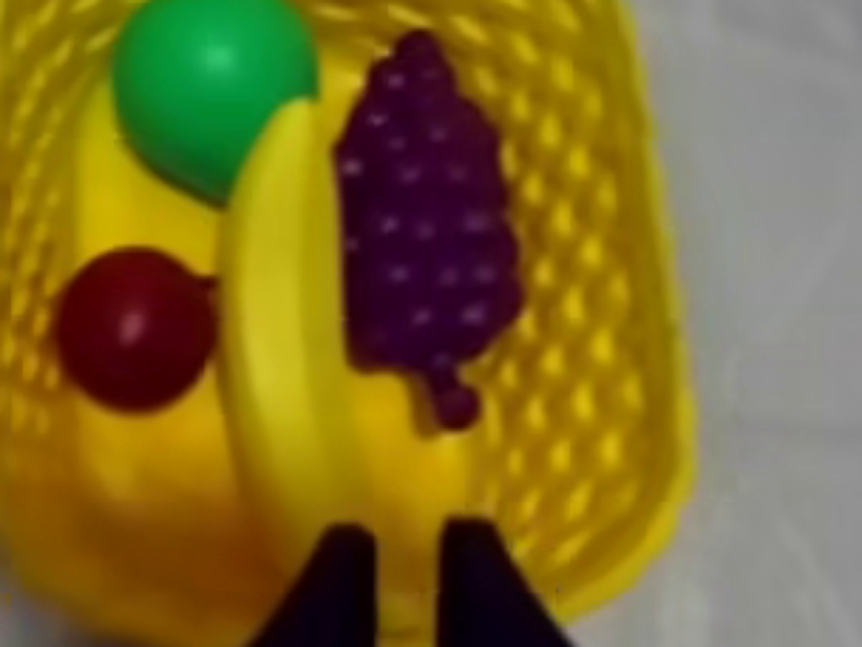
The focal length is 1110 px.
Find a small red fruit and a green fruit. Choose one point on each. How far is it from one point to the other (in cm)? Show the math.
Small red fruit: pixel (131, 310), depth ≈ 29.4 cm
Green fruit: pixel (216, 58), depth ≈ 30.5 cm
Gap across the image ≈ 7.5 cm
Depth gap = 30.5 − 29.4 = 1.1 cm
Total distance = √(gap across the image² + depth gap²) = √(7.5² + 1.1²) = 7.6 cm
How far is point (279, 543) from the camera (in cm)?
30.8
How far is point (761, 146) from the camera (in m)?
0.432
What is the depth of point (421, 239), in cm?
31.7
